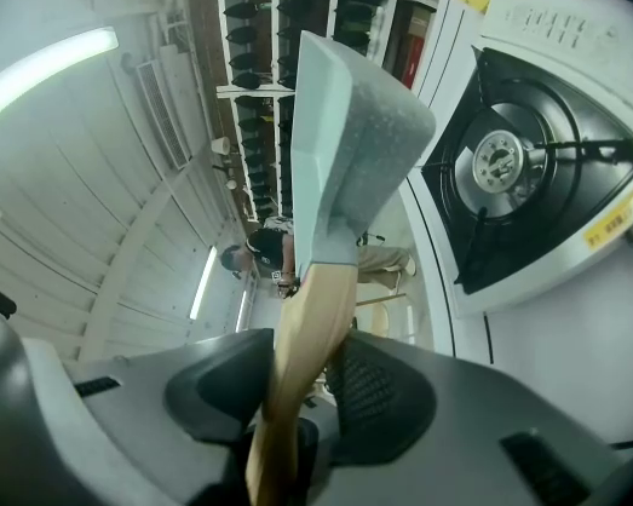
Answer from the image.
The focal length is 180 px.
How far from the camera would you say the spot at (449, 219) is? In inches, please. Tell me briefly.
In this image, the depth of the spot at (449, 219) is roughly 8.1 inches.

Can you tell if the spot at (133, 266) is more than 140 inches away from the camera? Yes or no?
No.

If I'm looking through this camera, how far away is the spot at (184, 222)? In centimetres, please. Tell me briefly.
From the viewpoint of this photo, the spot at (184, 222) is 228.4 centimetres away.

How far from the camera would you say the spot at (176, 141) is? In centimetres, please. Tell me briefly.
The camera sees the spot at (176, 141) at a depth of 145.6 centimetres.

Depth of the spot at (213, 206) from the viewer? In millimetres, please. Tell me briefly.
The spot at (213, 206) is at a depth of 3130 millimetres.

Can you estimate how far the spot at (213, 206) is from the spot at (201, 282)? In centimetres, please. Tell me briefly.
The distance separating the spot at (201, 282) and the spot at (213, 206) is roughly 159.7 centimetres.

